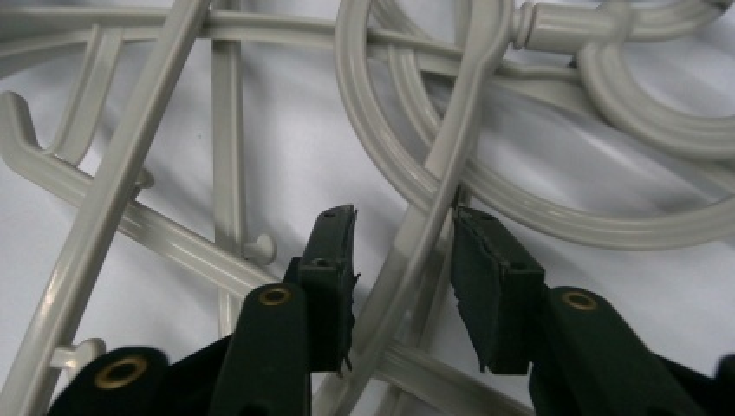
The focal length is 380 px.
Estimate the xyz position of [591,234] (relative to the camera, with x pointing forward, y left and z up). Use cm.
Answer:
(10.9, -6.6, -0.8)

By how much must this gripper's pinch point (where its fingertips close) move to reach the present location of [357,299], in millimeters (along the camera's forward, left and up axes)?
(11, 12, -23)

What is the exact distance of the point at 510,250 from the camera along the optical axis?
7.6cm

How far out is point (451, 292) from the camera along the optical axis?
4.52 inches

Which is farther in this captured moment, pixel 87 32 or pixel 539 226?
pixel 87 32

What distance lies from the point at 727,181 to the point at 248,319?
0.147m

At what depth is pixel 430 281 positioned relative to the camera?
0.109 meters

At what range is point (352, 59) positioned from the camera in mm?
97

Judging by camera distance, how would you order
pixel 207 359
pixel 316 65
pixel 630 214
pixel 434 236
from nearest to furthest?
pixel 207 359 → pixel 434 236 → pixel 630 214 → pixel 316 65

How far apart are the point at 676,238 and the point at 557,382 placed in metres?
0.066

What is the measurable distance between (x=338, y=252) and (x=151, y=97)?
0.064 meters

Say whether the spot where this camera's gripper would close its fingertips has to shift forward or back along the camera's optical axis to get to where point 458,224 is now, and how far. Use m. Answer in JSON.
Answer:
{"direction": "back", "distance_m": 0.020}

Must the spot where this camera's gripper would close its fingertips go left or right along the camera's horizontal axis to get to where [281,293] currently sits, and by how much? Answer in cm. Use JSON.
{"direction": "left", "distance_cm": 2.4}

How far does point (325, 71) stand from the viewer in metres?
0.152

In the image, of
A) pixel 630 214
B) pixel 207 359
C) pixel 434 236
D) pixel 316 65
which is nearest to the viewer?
pixel 207 359

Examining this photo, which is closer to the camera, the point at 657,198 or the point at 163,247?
the point at 163,247

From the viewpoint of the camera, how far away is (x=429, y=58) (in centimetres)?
11.2

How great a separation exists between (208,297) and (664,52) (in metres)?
0.190

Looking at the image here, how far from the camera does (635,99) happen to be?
0.110 meters

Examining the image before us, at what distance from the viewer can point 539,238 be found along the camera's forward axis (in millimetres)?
126

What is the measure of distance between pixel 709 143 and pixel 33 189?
241 millimetres

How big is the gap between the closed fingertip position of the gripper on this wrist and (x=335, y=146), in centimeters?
4.8

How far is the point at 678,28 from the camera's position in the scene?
0.376 feet

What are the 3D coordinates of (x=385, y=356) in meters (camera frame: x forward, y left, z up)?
(0.089, -0.004, -0.035)

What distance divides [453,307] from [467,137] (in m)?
0.056

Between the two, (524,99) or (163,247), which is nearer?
(163,247)

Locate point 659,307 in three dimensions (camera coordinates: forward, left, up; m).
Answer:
(0.118, -0.093, -0.032)
